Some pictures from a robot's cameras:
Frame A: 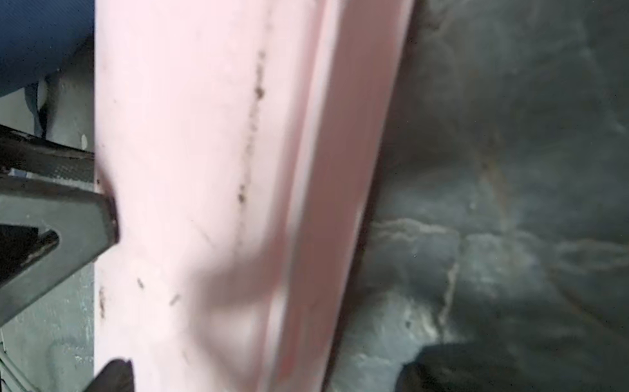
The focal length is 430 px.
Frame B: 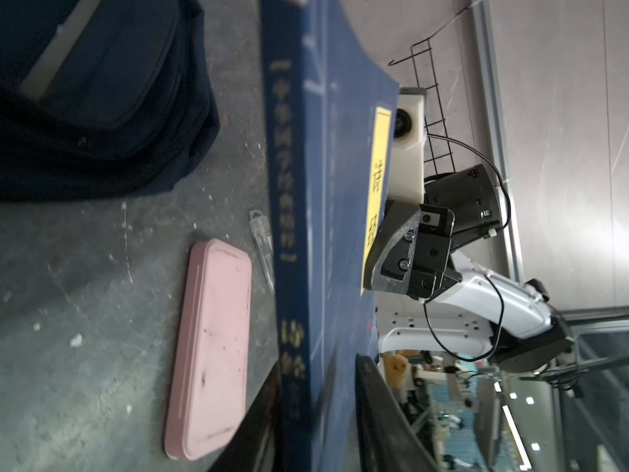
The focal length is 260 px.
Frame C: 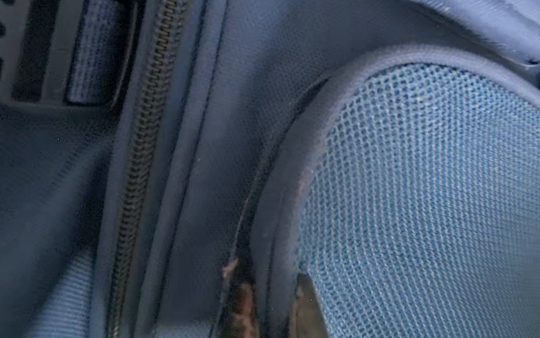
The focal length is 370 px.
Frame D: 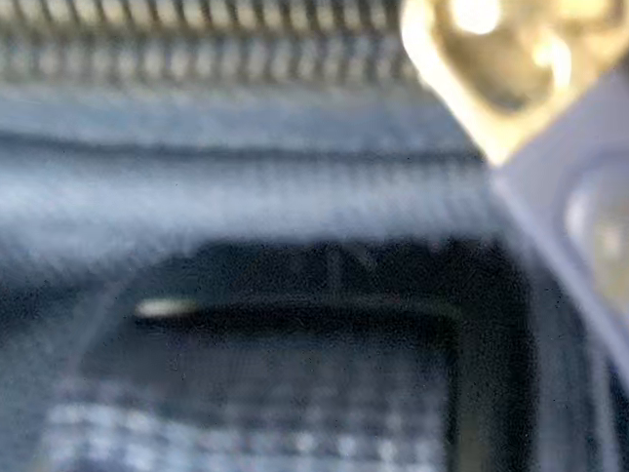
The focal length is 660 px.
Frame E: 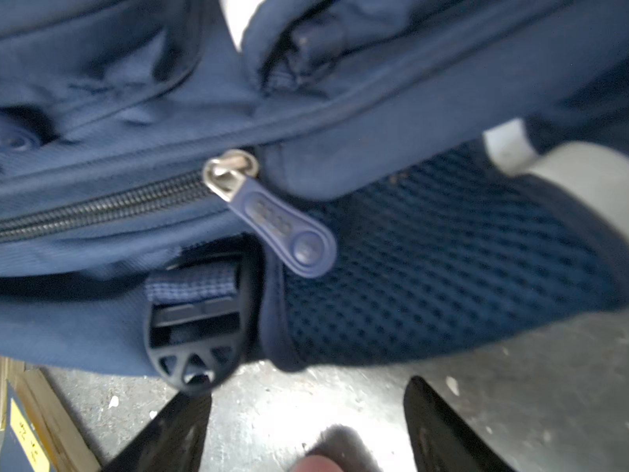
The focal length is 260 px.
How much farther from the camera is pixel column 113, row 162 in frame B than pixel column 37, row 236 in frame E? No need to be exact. 12 cm
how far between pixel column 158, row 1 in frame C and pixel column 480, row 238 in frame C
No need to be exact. 12 cm
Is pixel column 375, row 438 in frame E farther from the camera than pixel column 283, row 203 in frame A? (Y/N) Y
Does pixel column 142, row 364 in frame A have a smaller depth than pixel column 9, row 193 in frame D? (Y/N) N
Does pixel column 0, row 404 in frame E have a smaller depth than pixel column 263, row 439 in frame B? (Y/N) N
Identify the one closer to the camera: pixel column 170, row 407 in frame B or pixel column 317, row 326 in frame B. pixel column 317, row 326 in frame B
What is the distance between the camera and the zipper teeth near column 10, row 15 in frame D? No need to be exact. 6 cm
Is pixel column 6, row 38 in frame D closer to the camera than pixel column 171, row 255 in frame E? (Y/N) Y
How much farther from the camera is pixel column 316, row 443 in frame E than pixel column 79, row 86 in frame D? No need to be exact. 7 cm
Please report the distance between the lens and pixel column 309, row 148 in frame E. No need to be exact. 8 cm
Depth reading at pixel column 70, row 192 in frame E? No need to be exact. 9 cm
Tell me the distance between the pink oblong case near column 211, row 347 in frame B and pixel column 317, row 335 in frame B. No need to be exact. 26 cm
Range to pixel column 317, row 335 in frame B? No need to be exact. 7 cm
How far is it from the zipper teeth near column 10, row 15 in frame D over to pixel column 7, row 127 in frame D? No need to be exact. 1 cm
